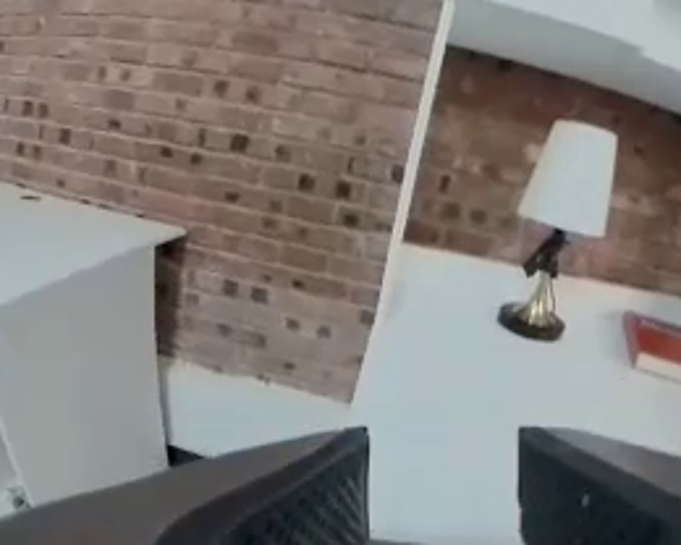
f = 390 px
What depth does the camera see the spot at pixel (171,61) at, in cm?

88.7 cm

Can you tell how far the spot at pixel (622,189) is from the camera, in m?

0.749 m

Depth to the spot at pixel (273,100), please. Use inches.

34.1 in

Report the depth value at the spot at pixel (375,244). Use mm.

919 mm

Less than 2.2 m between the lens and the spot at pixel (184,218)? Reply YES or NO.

YES

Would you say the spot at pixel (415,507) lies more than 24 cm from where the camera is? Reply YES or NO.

YES

